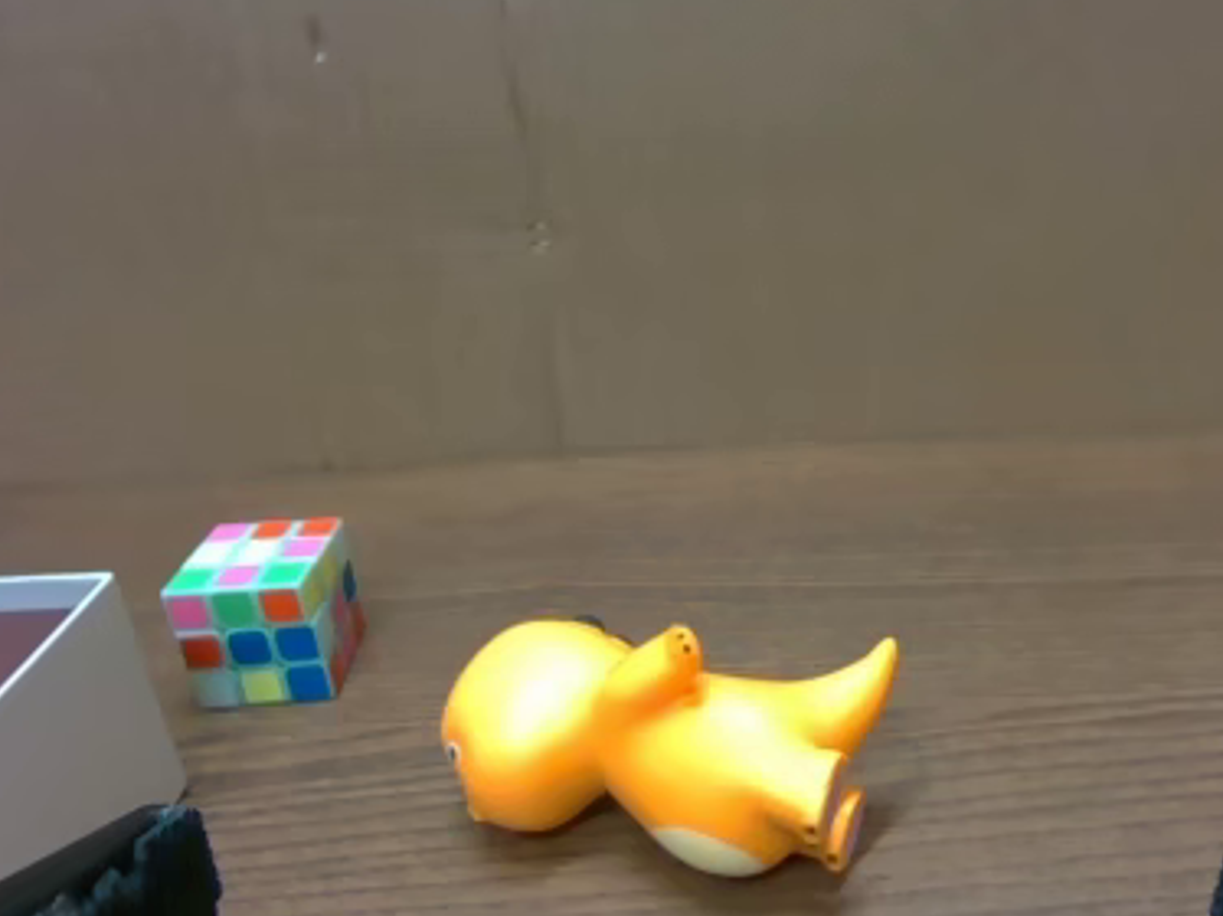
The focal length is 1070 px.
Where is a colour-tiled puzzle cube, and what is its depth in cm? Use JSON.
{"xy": [263, 597], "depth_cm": 41.0}
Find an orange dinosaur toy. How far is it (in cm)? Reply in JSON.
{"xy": [590, 714], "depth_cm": 33.0}
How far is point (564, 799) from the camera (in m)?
0.339
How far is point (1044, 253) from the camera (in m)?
0.580
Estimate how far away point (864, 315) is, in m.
0.598
